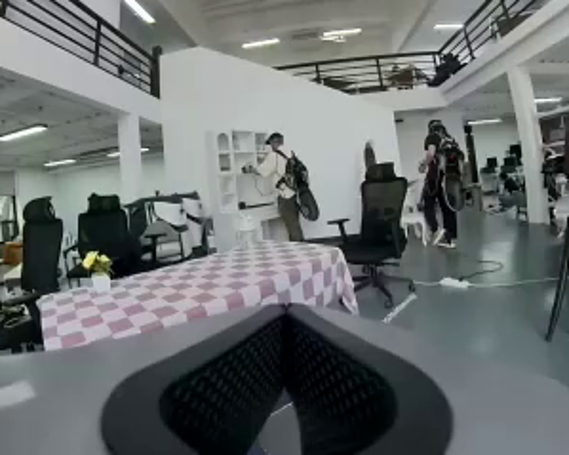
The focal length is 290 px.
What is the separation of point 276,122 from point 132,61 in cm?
264.8

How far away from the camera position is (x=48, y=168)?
16.896 feet

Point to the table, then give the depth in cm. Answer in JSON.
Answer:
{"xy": [183, 297], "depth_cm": 93.9}

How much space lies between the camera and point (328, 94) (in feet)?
13.584

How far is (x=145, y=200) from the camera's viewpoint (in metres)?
3.454

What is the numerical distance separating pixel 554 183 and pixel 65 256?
19.629 feet

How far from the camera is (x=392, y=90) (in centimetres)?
526.1

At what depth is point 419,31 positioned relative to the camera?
5233 millimetres

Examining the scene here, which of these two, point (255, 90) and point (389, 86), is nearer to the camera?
point (255, 90)

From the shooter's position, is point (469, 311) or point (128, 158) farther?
point (128, 158)

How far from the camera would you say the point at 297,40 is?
592.6cm

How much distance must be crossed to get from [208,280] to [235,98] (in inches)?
150.93

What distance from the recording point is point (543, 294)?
70.15 inches

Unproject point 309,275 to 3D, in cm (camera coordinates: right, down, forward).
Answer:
(10.1, 19.8, 119.3)

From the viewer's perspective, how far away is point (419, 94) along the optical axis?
5.218m

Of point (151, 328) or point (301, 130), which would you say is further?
point (301, 130)

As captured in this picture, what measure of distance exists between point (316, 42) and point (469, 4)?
3.609 meters

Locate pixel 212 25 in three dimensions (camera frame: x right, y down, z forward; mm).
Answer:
(-1850, -4920, 5851)
